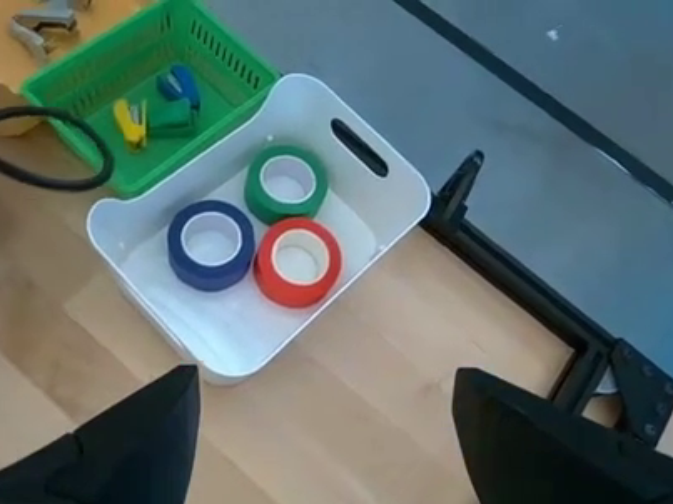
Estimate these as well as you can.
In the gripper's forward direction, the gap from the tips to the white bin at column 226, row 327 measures 0.258 m.
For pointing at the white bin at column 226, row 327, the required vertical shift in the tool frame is down.
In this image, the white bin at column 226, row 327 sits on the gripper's left.
